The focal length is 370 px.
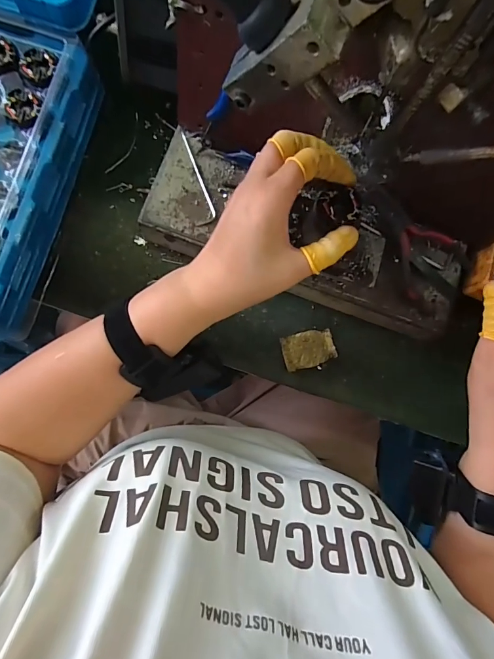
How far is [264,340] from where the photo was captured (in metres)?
0.37

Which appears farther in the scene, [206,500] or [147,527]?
[206,500]

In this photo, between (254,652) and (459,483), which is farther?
(459,483)

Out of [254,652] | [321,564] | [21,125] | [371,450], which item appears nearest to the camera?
[254,652]

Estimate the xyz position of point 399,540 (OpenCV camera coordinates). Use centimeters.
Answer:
(10.6, 14.7, 26.0)

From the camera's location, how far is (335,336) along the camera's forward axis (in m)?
0.38

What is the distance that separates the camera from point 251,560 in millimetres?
224

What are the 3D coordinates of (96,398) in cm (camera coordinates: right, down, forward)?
(-11.3, 5.2, 28.0)

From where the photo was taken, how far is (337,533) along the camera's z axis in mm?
253

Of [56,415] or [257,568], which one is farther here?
[56,415]

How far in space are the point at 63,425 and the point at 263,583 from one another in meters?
0.17

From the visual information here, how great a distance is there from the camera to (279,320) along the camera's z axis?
0.38 m

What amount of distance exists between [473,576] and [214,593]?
0.26 m

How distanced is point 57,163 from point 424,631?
1.401ft

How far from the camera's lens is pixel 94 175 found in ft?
1.24

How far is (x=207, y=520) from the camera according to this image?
0.23m

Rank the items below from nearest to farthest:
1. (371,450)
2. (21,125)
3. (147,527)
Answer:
(147,527), (21,125), (371,450)

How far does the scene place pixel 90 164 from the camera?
37.8cm

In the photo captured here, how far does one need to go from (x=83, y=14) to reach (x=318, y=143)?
9.72 inches

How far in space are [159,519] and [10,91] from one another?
360mm

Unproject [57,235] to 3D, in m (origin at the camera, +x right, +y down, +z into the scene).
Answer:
(-0.181, -0.090, 0.359)

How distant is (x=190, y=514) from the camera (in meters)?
0.23

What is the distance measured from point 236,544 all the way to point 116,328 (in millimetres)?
162
